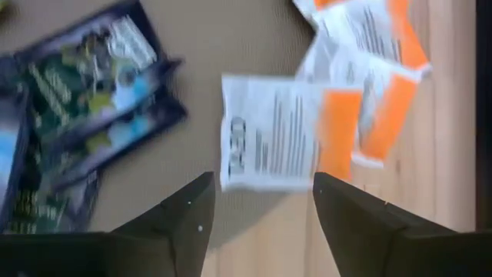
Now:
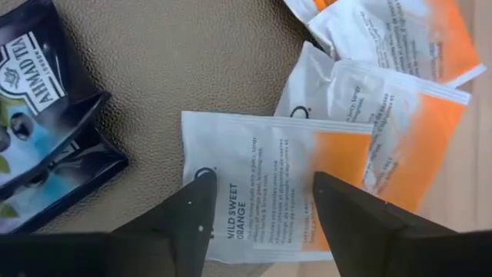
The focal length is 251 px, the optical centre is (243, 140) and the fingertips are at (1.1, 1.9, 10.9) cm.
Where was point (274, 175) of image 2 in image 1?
[290, 122]
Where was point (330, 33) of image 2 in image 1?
[326, 27]
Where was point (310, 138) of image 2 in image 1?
[319, 96]
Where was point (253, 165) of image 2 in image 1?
[274, 114]
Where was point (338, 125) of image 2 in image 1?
[339, 88]
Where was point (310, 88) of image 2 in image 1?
[319, 62]
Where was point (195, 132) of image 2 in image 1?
[232, 91]
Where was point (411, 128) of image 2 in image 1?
[383, 97]
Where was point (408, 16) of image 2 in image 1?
[377, 22]
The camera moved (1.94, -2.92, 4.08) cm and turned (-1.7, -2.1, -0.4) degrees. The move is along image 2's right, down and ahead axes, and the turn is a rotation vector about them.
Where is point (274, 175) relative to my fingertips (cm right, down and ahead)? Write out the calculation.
Match in image 1: (290, 122)
Lens distortion: small
With the camera's turn undone = (290, 122) rotated by (1.7, 2.1, 0.4) degrees = (300, 115)
Parallax in y = 115 - 175 = -60 px
Pixels from centre = 115 - 140 = -25 px
Depth = (focal length * move down - pixels from centre * move ahead) / parallax = (251 * (-2.92) - (-25) * 4.08) / (-60) = (-732.92 - (-102)) / (-60) = -630.92 / (-60) = 10.5 cm
Right of the camera = (x - centre x) * depth / focal length = (274 - 243) * 10.5 / 251 = 1.3 cm
Down from the camera = (y - centre y) * depth / focal length = (175 - 140) * 10.5 / 251 = 1.5 cm
Offset = (right, down, depth) - fingertips = (1.3, 1.5, 10.5) - (1.1, 1.9, 10.9) = (0.2, -0.4, -0.4) cm
Between the fingers? yes
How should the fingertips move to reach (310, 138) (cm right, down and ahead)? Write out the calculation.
Match in image 1: (319, 96)
Lens distortion: small
With the camera's turn undone = (319, 96) rotated by (1.7, 2.1, 0.4) degrees = (330, 88)
Parallax in y = 88 - 138 = -50 px
Pixels from centre = 88 - 140 = -52 px
Depth = (focal length * move down - pixels from centre * move ahead) / parallax = (251 * (-2.92) - (-52) * 4.08) / (-50) = (-732.92 - (-212.16)) / (-50) = -520.76 / (-50) = 10.4 cm
Right of the camera = (x - centre x) * depth / focal length = (310 - 243) * 10.4 / 251 = 2.8 cm
Down from the camera = (y - centre y) * depth / focal length = (138 - 140) * 10.4 / 251 = -0.1 cm
Offset = (right, down, depth) - fingertips = (2.8, -0.1, 10.4) - (1.1, 1.9, 10.9) = (1.7, -2.0, -0.5) cm
Between the fingers? no
